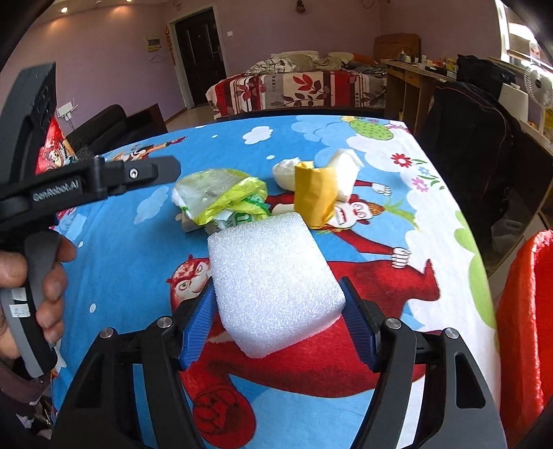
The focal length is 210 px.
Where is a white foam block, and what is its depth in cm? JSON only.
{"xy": [273, 280], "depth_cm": 10.0}
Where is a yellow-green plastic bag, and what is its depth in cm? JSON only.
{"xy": [221, 193], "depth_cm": 17.5}
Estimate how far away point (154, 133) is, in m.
1.96
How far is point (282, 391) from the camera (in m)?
0.11
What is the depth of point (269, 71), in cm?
186.8
